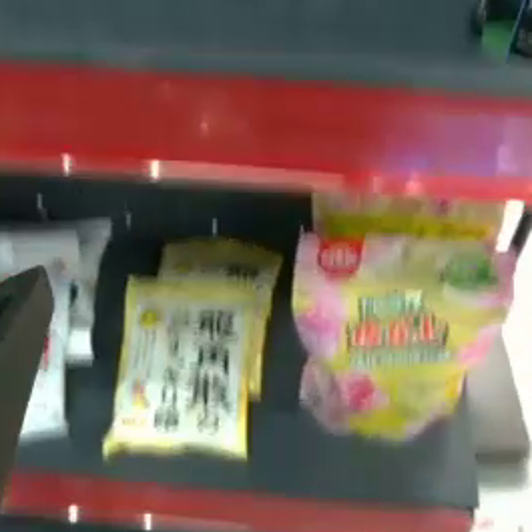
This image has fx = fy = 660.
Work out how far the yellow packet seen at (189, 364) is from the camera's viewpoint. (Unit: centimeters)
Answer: Somewhere near 63.8 cm.
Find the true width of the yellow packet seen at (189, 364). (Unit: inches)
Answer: That'd be about 4.8 in.
